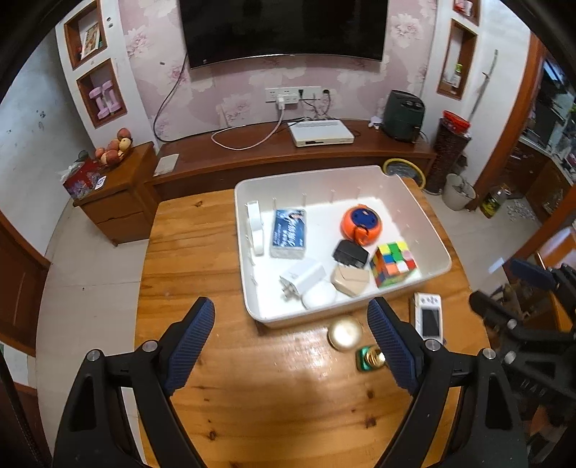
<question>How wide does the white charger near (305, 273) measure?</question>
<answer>about 44 millimetres</answer>
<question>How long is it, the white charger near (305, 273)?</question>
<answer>about 68 millimetres</answer>
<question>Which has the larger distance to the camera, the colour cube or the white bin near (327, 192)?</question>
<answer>the white bin</answer>
